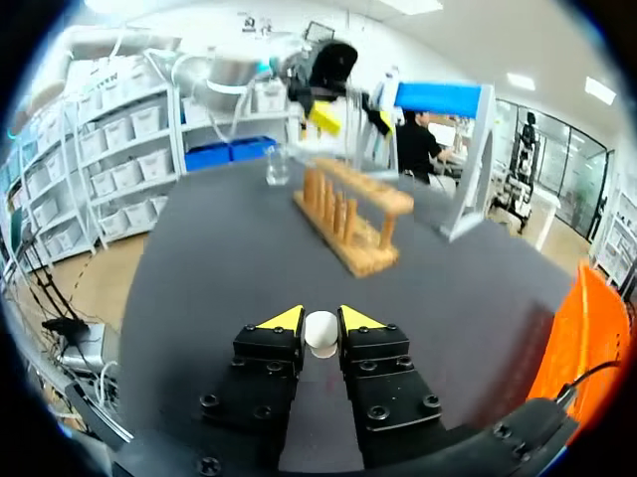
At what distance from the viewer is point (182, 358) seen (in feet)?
0.442

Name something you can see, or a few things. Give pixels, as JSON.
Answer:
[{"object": "light stopper", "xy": [321, 335]}]

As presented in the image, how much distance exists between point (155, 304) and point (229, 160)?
1748 mm

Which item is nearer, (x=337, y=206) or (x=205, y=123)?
(x=337, y=206)

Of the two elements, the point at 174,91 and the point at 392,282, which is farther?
the point at 174,91

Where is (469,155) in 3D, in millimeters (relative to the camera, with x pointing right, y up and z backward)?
(231, 121, -255)

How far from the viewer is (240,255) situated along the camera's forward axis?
0.267 meters

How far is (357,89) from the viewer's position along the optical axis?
273 millimetres

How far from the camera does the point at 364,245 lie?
0.884ft

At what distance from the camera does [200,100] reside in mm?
334

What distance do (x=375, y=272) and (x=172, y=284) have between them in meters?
0.256

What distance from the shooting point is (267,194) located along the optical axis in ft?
1.479

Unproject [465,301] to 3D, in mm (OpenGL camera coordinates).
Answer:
(168, -82, -196)

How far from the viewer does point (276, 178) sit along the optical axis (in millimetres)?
501

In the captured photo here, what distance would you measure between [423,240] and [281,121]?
239.0 centimetres

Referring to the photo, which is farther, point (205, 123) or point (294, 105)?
point (294, 105)

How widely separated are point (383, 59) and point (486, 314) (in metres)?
3.436

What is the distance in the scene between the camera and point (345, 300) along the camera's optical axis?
0.690ft
